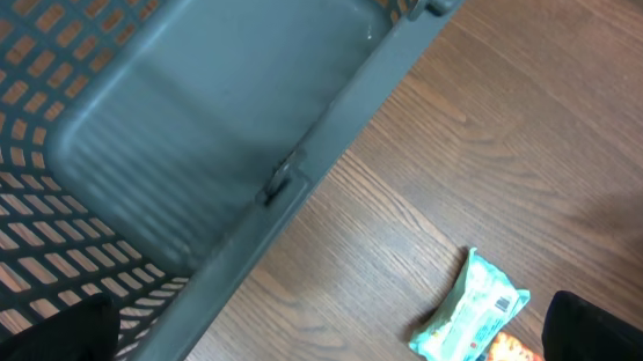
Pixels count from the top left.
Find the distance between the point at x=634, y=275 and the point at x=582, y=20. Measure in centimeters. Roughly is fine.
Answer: 31 cm.
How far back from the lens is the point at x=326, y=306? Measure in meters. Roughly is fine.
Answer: 0.41 m.
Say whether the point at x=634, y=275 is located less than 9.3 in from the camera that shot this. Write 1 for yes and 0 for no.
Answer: 0
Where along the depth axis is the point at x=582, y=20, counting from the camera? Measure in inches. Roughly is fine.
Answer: 18 in.
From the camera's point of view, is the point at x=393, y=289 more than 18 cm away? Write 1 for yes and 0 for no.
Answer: 1
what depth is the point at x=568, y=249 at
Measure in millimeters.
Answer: 420 mm.
